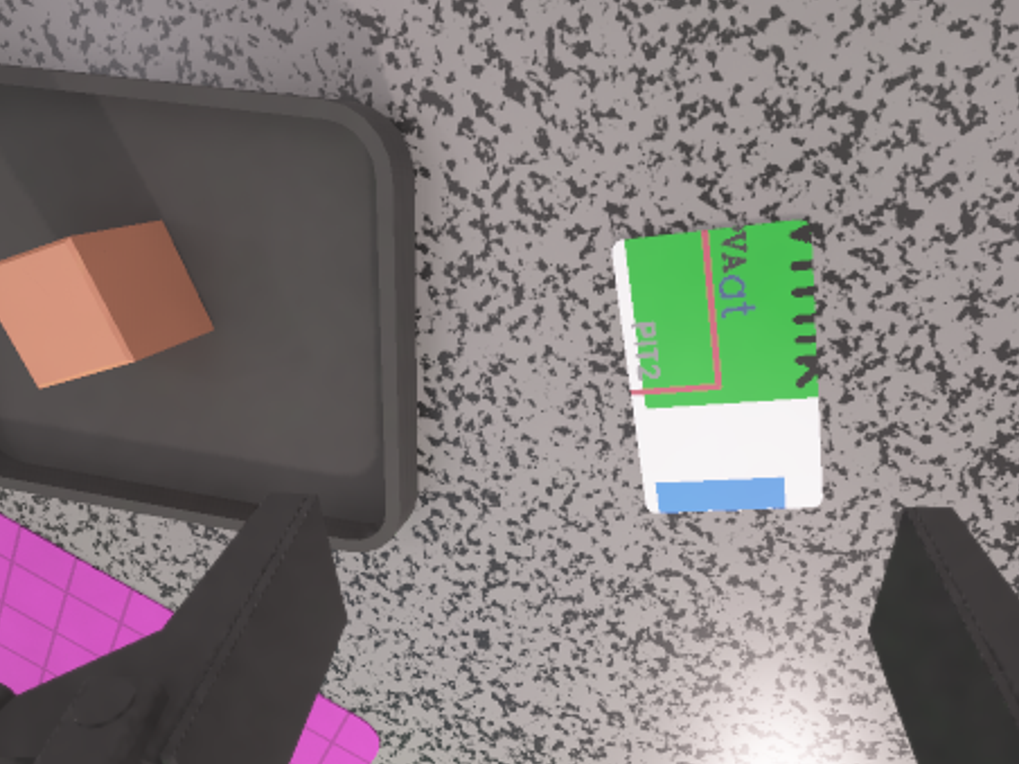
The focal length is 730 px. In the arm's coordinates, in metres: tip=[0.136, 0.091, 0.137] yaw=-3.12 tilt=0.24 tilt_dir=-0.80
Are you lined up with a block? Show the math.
Block: pixel (95, 300)
Spot straight below the gripper: (681, 328)
Gap right in the image ≈ -0.154 m
Gap up in the image ≈ 0.008 m
Image right, in the arm's axes = (cos(yaw), sin(yaw)) = (cos(-3.12), sin(-3.12)) = (-1.000, -0.022)
Image up, in the arm's axes = (-sin(yaw), cos(yaw)) = (0.022, -1.000)
Move = gap right × image right + gap up × image up = -0.154 × (-1.000, -0.022) + 0.008 × (0.022, -1.000) = (0.154, -0.005) m
Goal = tip + move = (0.136, 0.091) + (0.154, -0.005) = (0.290, 0.086) m
Length of the move = √(0.154² + (-0.005)²) = 0.154 m
Lined up (within 0.02 m)? 0.154 ≥ 0.02, so no
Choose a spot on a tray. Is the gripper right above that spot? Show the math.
Tray: pixel (255, 280)
Spot straight below the gripper: (681, 328)
Gap right in the image ≈ -0.131 m
Gap up in the image ≈ 0.008 m
Image right, in the arm's axes = (cos(yaw), sin(yaw)) = (cos(-3.12), sin(-3.12)) = (-1.000, -0.022)
Image up, in the arm's axes = (-sin(yaw), cos(yaw)) = (0.022, -1.000)
Move = gap right × image right + gap up × image up = -0.131 × (-1.000, -0.022) + 0.008 × (0.022, -1.000) = (0.131, -0.005) m
Goal = tip + move = (0.136, 0.091) + (0.131, -0.005) = (0.267, 0.086) m
Length of the move = √(0.131² + (-0.005)²) = 0.131 m
Lined up (within 0.02 m)? 0.131 ≥ 0.02, so no
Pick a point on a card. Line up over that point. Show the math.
Card: pixel (722, 366)
Spot straight below the gripper: (681, 328)
Gap right in the image ≈ 0.012 m
Gap up in the image ≈ -0.010 m
Image right, in the arm's axes = (cos(yaw), sin(yaw)) = (cos(-3.12), sin(-3.12)) = (-1.000, -0.022)
Image up, in the arm's axes = (-sin(yaw), cos(yaw)) = (0.022, -1.000)
Move = gap right × image right + gap up × image up = 0.012 × (-1.000, -0.022) + (-0.010) × (0.022, -1.000) = (-0.012, 0.010) m
Goal = tip + move = (0.136, 0.091) + (-0.012, 0.010) = (0.124, 0.101) m
Length of the move = √((-0.012)² + 0.010²) = 0.016 m
Lined up before the move (within 0.02 m)? 0.016 < 0.02, so yes
